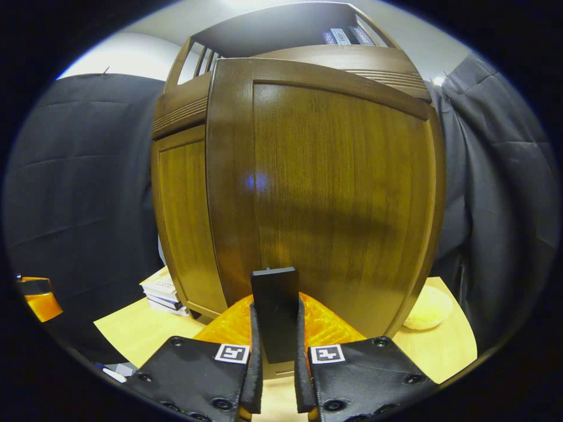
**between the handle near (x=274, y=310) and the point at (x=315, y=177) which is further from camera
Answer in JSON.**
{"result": "point at (x=315, y=177)"}

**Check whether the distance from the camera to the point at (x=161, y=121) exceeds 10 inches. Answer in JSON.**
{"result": true}

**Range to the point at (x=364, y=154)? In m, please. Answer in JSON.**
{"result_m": 0.142}

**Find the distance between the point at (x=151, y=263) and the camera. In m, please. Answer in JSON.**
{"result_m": 0.926}

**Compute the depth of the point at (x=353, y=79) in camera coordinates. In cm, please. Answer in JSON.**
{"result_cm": 11.9}

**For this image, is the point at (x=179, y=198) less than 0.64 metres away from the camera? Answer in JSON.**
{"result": true}

